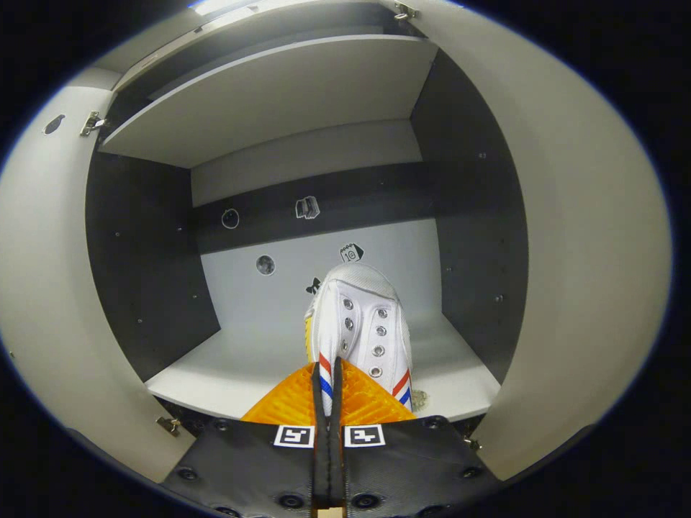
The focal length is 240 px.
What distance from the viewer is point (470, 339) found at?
280mm

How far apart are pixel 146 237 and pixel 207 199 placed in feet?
0.56

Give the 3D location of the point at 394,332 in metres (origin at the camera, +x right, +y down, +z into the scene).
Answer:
(0.036, 0.059, 0.155)

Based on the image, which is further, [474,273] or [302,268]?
[302,268]

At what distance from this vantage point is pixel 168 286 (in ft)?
1.07

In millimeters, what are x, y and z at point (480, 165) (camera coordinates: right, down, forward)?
(141, -110, 189)

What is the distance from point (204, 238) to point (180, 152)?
8.61 inches

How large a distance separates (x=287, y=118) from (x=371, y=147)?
0.16m

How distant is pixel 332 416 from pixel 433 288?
1.260ft

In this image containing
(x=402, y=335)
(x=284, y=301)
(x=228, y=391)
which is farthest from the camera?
(x=284, y=301)

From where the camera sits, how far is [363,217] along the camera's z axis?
1.319 feet

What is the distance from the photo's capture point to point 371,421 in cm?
7.2

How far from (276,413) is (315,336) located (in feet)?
0.22

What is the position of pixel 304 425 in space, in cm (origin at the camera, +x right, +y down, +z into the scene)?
(-1.4, 7.5, 6.8)

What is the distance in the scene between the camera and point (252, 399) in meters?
0.22

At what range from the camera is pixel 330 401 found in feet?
0.30

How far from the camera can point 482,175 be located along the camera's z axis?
19.3 cm

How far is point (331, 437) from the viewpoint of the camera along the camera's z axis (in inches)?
2.36

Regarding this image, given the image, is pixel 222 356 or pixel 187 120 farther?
pixel 222 356

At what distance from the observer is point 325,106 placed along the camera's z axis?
296mm

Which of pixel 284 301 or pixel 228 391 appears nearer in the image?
pixel 228 391

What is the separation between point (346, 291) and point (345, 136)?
36.0 centimetres

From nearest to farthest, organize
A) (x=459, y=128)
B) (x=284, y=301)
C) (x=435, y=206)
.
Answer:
(x=459, y=128), (x=435, y=206), (x=284, y=301)
